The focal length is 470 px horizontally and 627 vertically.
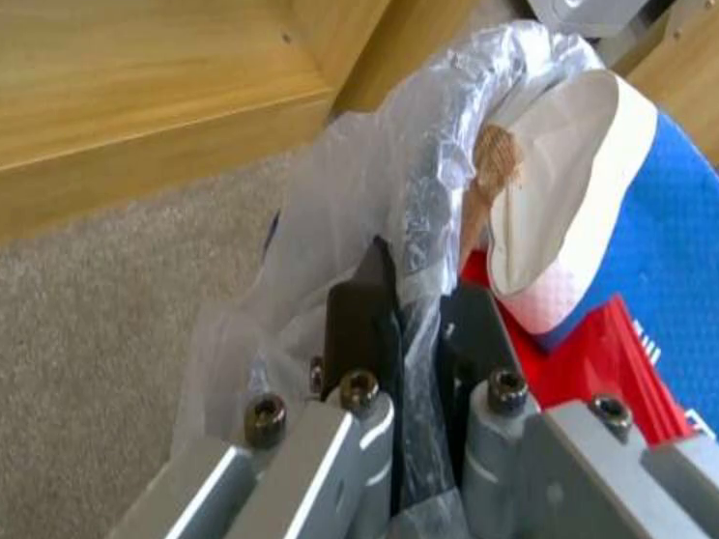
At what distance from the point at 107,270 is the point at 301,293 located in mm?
404

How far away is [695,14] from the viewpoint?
3.144 ft

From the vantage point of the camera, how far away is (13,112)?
0.412m

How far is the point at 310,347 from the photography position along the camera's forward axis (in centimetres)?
14.3

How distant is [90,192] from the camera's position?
1.558ft

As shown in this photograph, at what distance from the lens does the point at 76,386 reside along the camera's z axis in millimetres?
425

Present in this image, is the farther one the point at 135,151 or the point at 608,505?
the point at 135,151

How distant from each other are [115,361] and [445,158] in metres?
0.428

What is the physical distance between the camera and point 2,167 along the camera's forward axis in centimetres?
39.0

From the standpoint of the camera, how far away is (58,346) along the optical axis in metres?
0.429

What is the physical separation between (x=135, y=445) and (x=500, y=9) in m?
1.226

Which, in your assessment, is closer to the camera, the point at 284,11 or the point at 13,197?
the point at 13,197

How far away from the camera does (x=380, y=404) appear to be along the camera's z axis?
90 mm

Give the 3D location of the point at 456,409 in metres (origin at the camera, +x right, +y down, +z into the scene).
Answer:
(0.020, 0.022, 0.098)

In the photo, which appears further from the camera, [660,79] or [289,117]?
[660,79]

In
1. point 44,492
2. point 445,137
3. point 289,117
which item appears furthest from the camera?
point 289,117

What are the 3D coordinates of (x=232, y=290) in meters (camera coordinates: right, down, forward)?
(-0.148, 0.018, 0.546)

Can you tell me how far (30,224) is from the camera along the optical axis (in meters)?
0.446

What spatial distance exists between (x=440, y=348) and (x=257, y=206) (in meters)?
0.533

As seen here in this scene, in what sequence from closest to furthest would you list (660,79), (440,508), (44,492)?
(440,508) → (44,492) → (660,79)

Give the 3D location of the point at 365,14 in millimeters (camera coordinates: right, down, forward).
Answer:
(8, -237, 582)

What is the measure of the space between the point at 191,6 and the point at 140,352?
1.057 feet

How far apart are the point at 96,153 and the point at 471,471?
46.0 centimetres
